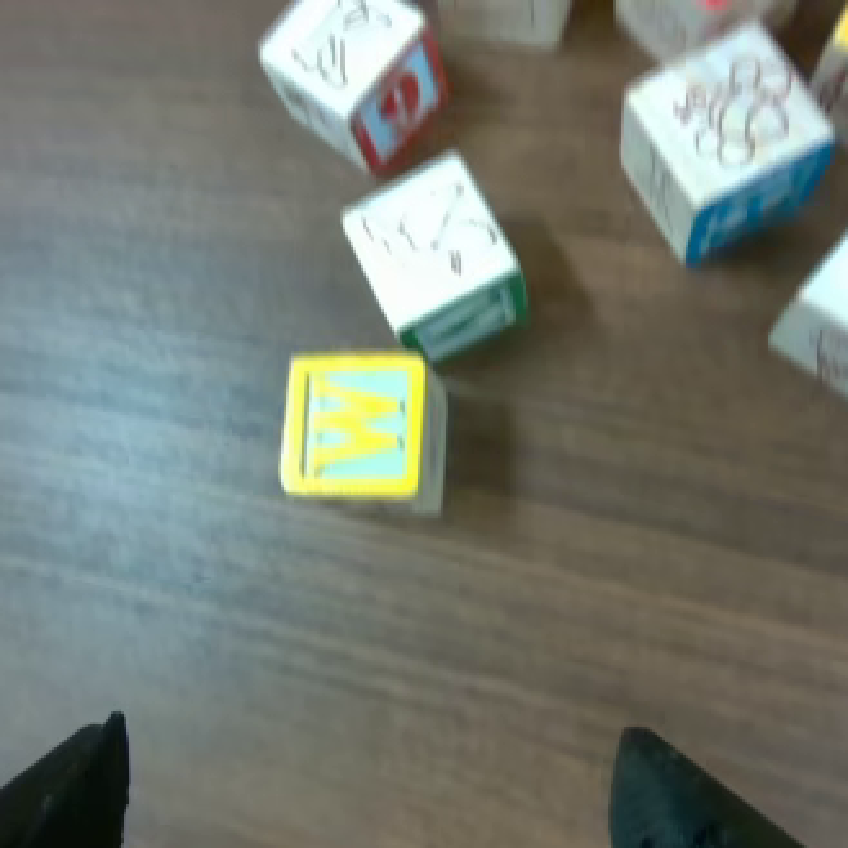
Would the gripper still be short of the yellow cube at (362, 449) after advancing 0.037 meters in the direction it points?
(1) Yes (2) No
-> 1
